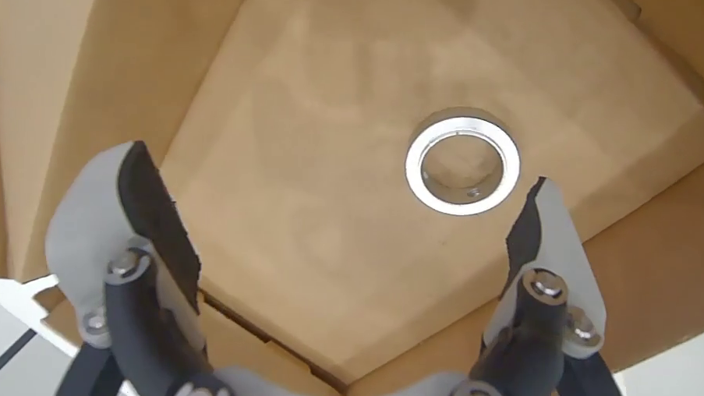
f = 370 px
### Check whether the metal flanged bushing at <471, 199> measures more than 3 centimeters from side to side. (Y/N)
Y

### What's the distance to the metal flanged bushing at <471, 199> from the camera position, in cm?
Somewhere near 17.5 centimeters.

